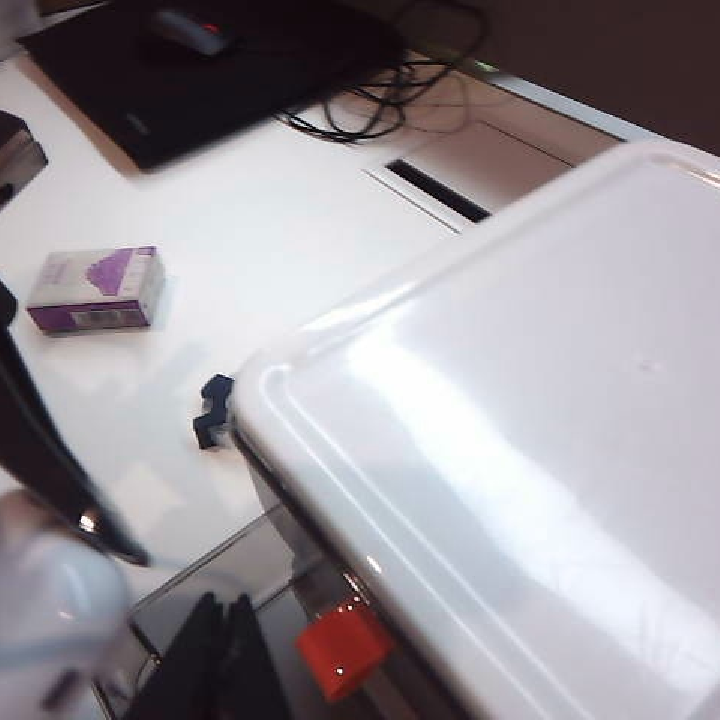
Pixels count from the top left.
The camera sees the small black clip at (212, 419) at a depth of 35.3 cm.
I need to move sideways to line up with the white-and-purple box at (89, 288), and the move is 12.4 cm to the left.
Compared with the fingertips, the small black clip at (212, 419) sits off to the side by 3.7 cm to the left.
